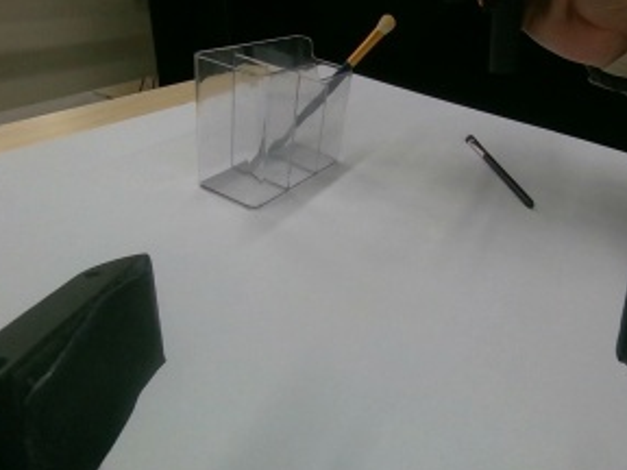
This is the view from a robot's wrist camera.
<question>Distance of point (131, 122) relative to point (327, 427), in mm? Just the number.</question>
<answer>366</answer>
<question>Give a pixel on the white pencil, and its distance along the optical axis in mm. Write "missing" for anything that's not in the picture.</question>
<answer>missing</answer>
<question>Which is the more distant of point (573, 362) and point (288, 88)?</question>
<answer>point (288, 88)</answer>
